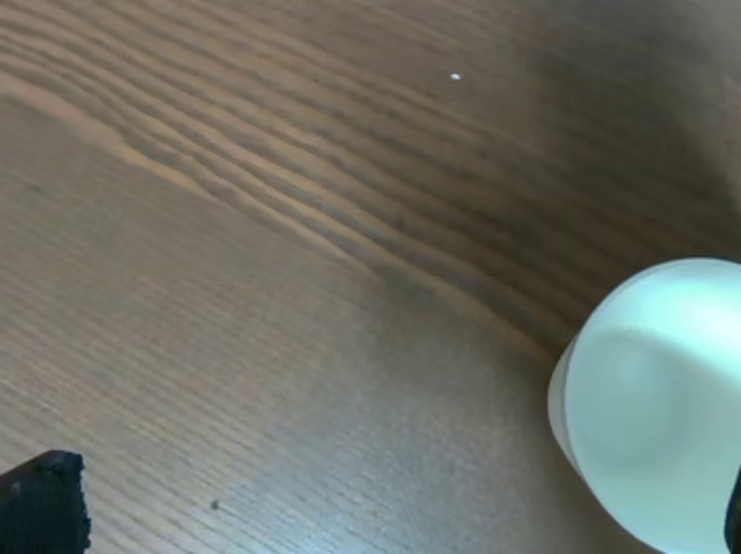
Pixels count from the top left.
Say whether the white cup at (704,378) is less than 130 millimeters from the pincer tips.
[A] No
[B] Yes
=> A
